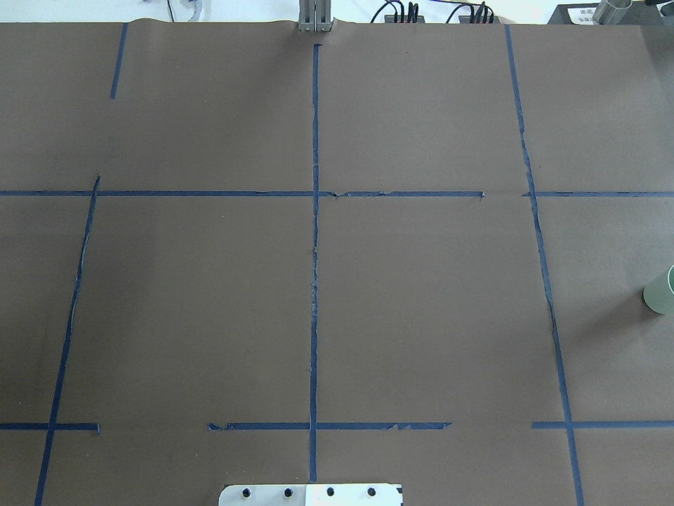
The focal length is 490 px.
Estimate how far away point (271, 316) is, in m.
0.818
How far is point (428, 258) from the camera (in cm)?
85.4
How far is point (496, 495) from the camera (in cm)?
72.5
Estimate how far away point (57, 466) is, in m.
0.731
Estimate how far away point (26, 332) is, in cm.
80.0
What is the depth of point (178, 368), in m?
0.788
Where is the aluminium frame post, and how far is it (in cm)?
(314, 15), 99.2 cm
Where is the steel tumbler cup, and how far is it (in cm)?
(605, 13), 107.9 cm
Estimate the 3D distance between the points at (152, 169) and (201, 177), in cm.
9.6
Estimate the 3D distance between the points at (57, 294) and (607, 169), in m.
1.019
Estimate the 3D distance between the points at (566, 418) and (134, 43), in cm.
106.9
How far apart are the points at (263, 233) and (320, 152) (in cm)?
19.7
